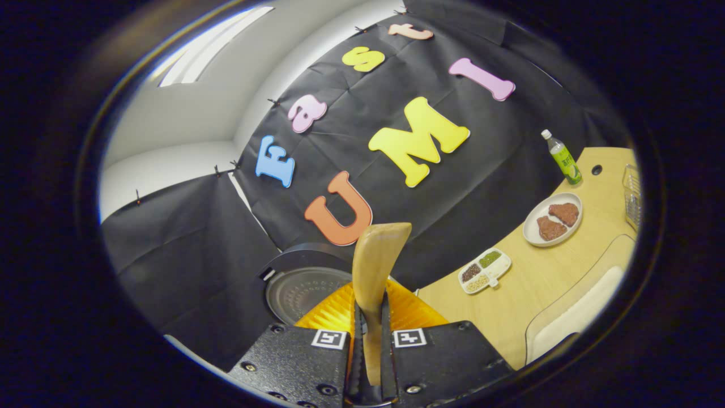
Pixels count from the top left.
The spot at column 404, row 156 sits 69cm from the camera.
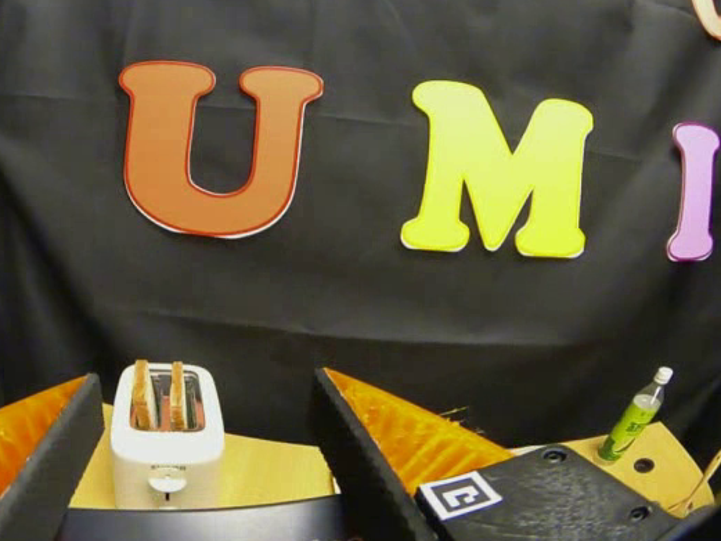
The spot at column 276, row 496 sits 55cm from the camera.
